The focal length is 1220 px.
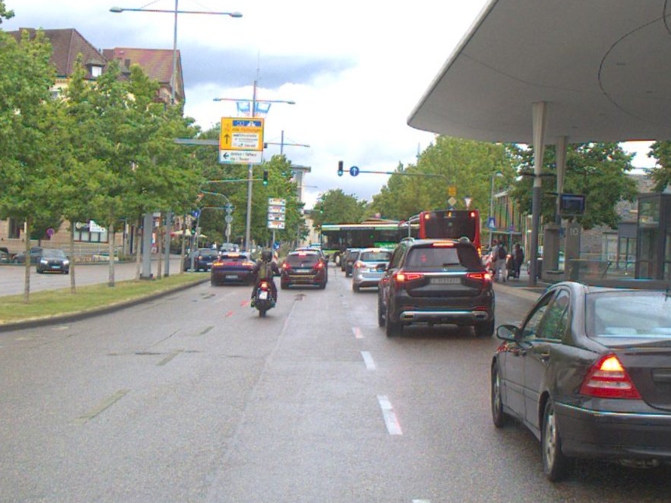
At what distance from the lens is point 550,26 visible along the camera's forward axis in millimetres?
34452

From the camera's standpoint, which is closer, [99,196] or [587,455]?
[587,455]

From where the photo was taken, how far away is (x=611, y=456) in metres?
7.80

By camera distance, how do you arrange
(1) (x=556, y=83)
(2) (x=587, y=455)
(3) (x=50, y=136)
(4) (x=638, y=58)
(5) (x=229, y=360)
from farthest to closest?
(1) (x=556, y=83)
(4) (x=638, y=58)
(3) (x=50, y=136)
(5) (x=229, y=360)
(2) (x=587, y=455)

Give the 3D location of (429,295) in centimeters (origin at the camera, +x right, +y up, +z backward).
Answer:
(171, -77, -2233)

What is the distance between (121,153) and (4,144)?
1894cm

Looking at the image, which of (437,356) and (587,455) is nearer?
(587,455)

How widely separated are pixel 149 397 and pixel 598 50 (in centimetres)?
2611

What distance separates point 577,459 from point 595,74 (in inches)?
1357

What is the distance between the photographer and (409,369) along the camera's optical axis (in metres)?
17.1

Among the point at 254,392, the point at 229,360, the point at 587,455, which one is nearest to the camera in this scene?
the point at 587,455

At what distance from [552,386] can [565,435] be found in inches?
36.3

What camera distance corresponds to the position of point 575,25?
33.6 meters

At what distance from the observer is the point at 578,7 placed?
31.5 m

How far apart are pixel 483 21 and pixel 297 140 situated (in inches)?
716

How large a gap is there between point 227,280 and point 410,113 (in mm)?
16278

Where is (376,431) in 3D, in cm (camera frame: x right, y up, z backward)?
(38, -157, -1123)

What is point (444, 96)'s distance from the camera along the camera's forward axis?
52.1 m

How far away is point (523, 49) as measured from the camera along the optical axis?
38.5 meters

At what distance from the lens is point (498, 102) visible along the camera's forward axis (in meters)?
50.3

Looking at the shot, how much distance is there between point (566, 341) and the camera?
8.62m

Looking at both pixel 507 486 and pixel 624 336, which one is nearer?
pixel 624 336

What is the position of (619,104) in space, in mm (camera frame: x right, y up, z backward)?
(11133, 5527, -48773)
